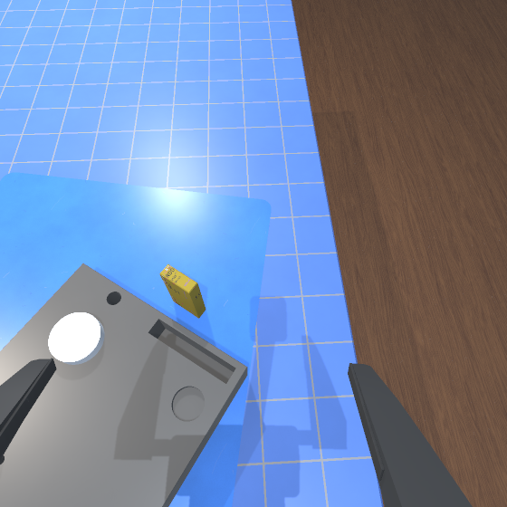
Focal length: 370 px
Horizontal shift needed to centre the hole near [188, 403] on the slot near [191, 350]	0.05 m
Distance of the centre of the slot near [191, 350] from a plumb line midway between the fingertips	0.07 m
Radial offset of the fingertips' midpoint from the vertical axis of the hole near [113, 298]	0.16 m
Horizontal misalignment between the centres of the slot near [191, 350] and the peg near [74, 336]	0.10 m
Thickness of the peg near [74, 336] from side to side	0.05 m
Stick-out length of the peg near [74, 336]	0.01 m
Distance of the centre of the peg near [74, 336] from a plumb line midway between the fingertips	0.15 m
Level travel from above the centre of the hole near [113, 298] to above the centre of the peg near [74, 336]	0.05 m
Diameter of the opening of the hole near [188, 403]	0.03 m
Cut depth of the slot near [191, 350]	0.03 m
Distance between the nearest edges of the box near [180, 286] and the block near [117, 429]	0.02 m
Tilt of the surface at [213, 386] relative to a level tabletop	0°
